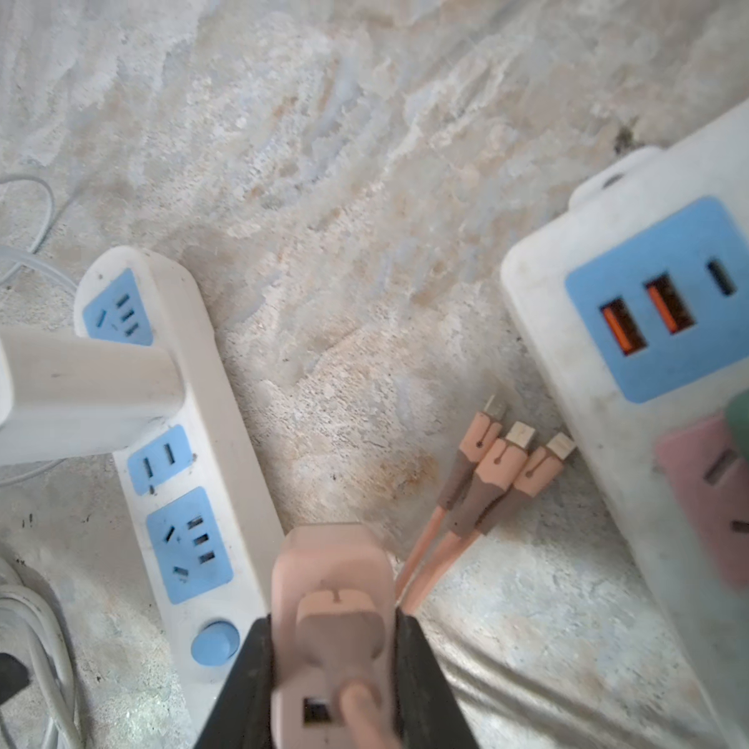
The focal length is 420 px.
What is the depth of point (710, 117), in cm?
11.9
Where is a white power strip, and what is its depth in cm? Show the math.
Location: (200, 503)
Edge pixels: (126, 497), (256, 458)
Apparent size = √((256 - 126)² + (497 - 458)²) = 136 px
Real size ≈ 5.6 cm
Depth = focal length · real size / apparent size = 420 · 5.6 / 136 = 17.3 cm
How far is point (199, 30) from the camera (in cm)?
19.7
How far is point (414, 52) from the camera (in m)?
0.154
